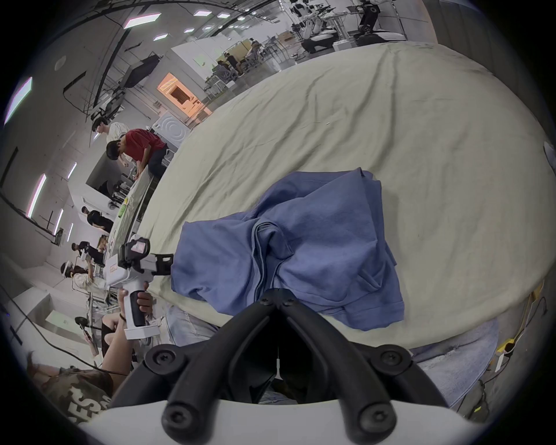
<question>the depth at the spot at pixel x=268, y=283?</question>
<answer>7.0 in</answer>
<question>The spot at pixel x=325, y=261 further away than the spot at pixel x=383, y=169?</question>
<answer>No</answer>
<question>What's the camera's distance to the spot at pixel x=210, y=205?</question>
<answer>14.1 in</answer>
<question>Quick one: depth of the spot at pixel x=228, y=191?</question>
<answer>13.5 in</answer>
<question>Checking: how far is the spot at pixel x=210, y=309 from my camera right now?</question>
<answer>9.5 in</answer>
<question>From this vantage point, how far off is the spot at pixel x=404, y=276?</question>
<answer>5.1 in</answer>
